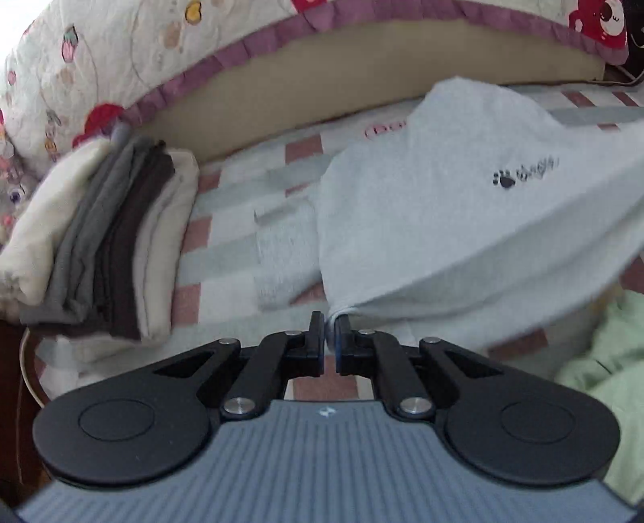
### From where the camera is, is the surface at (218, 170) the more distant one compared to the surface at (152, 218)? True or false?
True.

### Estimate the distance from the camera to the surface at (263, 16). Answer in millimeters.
Roughly 351 mm.

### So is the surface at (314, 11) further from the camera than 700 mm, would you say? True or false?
False.

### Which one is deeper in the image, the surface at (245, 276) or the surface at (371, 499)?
The surface at (245, 276).

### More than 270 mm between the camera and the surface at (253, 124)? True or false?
True.

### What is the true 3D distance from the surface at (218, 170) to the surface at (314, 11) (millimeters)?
Roughly 363 mm.

